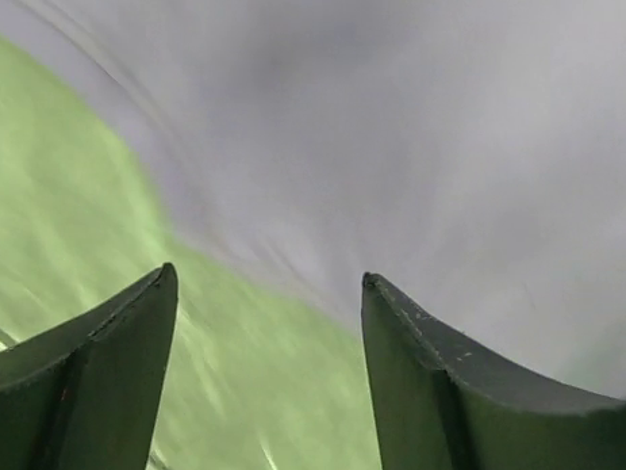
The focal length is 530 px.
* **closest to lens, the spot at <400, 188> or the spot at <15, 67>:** the spot at <15, 67>
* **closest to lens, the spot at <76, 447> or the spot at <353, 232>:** the spot at <76, 447>
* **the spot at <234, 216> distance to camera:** 10.6 in
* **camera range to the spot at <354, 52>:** 9.4 in
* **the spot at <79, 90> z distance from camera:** 9.2 in
